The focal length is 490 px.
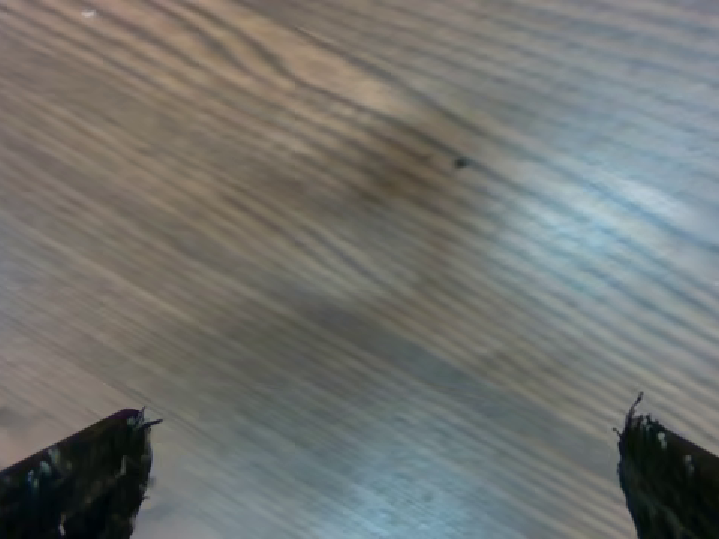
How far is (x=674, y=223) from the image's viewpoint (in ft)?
0.437

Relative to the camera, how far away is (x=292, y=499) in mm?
164

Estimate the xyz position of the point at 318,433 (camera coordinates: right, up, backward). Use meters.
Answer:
(-0.013, -0.054, -0.160)

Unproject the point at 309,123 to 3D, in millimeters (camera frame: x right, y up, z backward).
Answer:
(-16, 46, -154)

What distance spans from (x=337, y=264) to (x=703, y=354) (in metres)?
0.112

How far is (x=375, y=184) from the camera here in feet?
0.495

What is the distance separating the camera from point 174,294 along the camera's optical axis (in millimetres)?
168

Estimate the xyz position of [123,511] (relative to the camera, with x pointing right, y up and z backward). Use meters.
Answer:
(-0.042, -0.044, -0.090)

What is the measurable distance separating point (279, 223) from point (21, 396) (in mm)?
117

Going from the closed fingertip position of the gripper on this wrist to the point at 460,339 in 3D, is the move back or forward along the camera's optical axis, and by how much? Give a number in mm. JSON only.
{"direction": "forward", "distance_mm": 54}

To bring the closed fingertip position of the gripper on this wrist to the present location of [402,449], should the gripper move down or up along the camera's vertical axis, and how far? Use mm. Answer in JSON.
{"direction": "down", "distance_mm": 24}

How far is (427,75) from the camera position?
5.74 inches

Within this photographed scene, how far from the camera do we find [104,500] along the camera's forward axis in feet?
0.279

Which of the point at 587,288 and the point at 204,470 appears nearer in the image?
the point at 587,288

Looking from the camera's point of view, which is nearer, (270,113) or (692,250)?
(692,250)

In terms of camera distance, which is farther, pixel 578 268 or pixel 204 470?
pixel 204 470

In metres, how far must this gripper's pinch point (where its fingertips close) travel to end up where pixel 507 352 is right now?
0.065

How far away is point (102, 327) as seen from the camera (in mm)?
175

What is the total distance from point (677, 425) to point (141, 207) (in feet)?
0.600

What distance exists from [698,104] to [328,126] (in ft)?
0.353

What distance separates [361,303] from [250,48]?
0.289 ft

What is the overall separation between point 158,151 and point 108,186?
0.071 feet

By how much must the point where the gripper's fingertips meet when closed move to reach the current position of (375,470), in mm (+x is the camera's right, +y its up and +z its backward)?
(0, -31, -62)

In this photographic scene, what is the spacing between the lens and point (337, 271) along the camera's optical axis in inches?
6.12

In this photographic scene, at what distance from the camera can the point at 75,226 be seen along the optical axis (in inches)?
6.85
